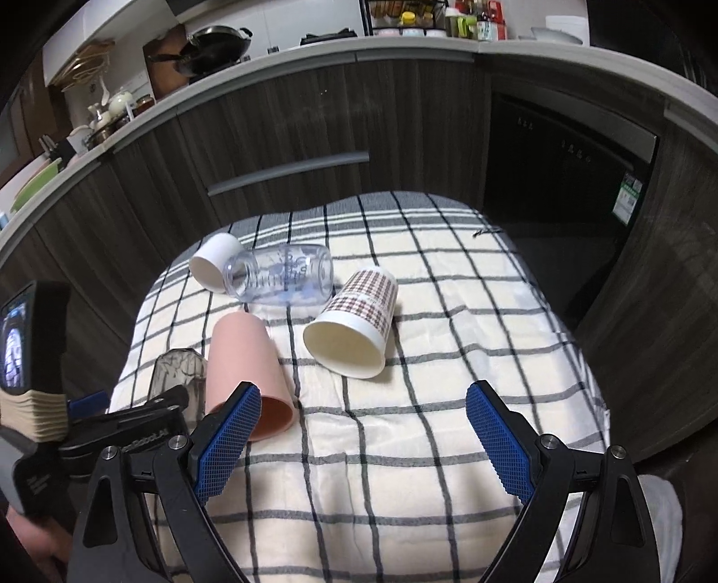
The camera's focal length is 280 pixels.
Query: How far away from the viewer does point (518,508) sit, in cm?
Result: 15.0 centimetres
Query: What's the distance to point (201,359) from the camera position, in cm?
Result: 23.4 centimetres
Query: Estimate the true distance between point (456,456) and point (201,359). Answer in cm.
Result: 24.7 centimetres
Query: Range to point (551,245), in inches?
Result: 22.1 inches
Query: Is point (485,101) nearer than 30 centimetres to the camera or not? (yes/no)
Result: no
